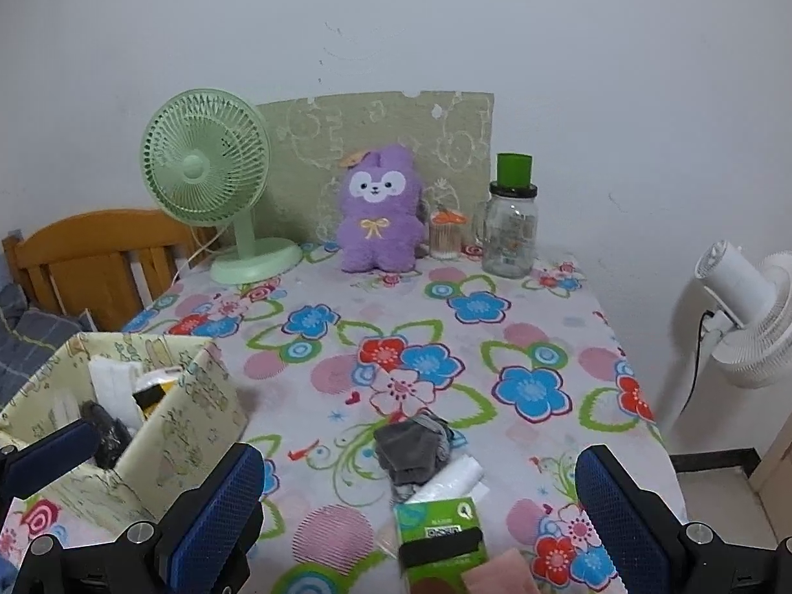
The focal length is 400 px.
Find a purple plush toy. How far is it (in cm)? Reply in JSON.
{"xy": [380, 231], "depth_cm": 59.0}
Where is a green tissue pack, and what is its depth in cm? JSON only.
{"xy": [441, 538], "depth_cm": 22.5}
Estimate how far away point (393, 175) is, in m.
0.606
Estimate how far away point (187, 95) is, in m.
0.408
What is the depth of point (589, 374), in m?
0.401
